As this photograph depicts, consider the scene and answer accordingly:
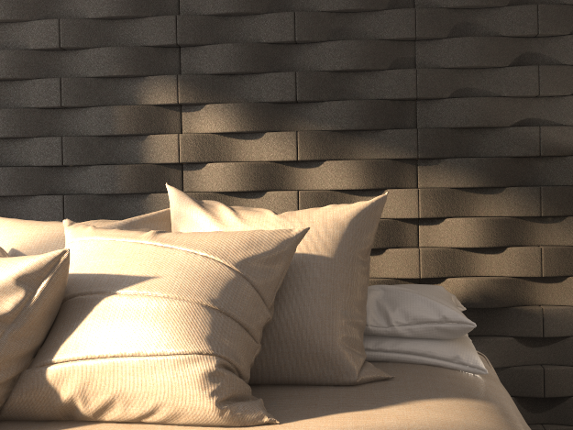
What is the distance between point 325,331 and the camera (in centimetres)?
198

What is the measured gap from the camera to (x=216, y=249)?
73.0 inches

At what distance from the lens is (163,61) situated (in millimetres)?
2756

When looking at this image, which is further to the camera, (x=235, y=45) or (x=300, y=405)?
(x=235, y=45)

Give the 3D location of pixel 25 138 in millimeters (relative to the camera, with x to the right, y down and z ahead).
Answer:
(-896, -263, 2812)

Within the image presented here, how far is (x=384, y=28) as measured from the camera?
266cm

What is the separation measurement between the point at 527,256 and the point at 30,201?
66.6 inches

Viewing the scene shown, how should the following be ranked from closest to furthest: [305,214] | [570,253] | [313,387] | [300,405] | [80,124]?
[300,405] → [313,387] → [305,214] → [570,253] → [80,124]

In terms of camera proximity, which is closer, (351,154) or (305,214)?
(305,214)

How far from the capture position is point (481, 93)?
2653 mm

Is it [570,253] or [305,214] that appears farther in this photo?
[570,253]

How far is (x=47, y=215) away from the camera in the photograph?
2.79 metres

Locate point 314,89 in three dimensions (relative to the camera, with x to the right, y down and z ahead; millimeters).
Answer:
(93, -420, 2681)

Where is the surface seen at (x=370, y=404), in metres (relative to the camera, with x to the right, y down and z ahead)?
(0.19, 0.42, 1.81)

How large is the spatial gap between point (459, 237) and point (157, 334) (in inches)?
50.6

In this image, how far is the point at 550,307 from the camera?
104 inches

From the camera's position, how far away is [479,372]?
86.0 inches

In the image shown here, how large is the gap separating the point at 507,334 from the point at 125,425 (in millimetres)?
1427

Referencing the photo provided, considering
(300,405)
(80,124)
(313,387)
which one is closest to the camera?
(300,405)

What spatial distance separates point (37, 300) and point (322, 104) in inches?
50.7

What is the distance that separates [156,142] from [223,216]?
69 centimetres

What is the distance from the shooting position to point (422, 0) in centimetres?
267

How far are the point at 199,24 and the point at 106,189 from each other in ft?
2.10
